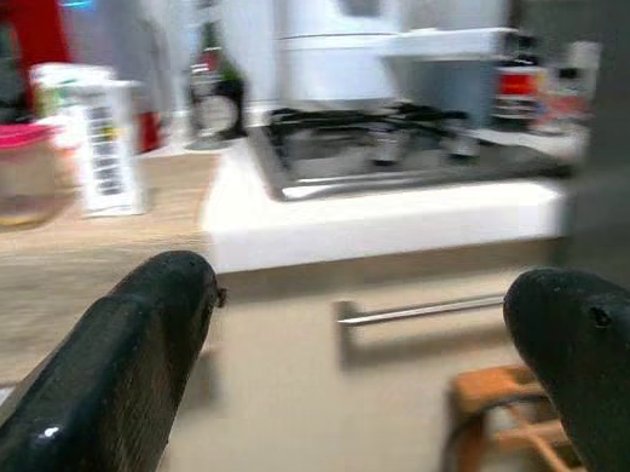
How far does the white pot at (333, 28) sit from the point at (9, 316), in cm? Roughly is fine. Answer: about 48 cm
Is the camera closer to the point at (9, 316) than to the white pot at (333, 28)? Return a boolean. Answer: true
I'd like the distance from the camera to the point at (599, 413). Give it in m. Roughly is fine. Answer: about 0.07 m
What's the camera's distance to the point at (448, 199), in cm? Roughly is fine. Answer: about 37 cm
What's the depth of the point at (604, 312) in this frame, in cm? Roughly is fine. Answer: about 7 cm
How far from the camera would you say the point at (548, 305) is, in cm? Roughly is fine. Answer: about 9 cm
